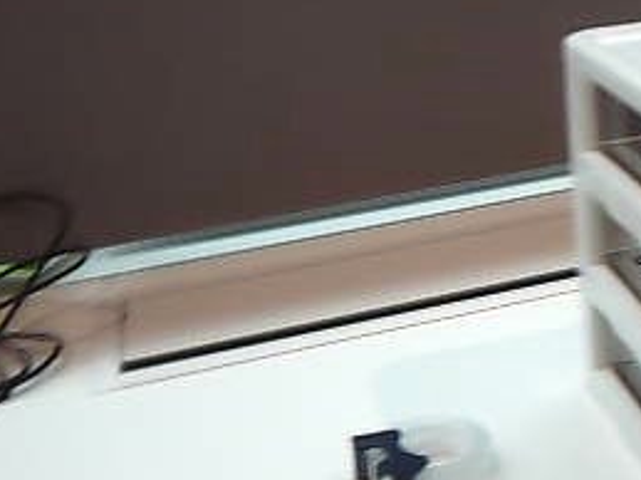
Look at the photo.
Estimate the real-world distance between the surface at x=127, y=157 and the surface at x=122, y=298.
8 cm.
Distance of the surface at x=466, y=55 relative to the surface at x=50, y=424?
31 cm.
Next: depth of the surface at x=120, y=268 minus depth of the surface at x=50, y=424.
16 cm.
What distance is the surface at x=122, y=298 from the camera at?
66 cm.
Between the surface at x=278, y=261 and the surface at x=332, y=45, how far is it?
13 cm.
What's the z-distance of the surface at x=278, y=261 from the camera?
68 cm.
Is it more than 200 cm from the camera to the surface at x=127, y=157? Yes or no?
No.
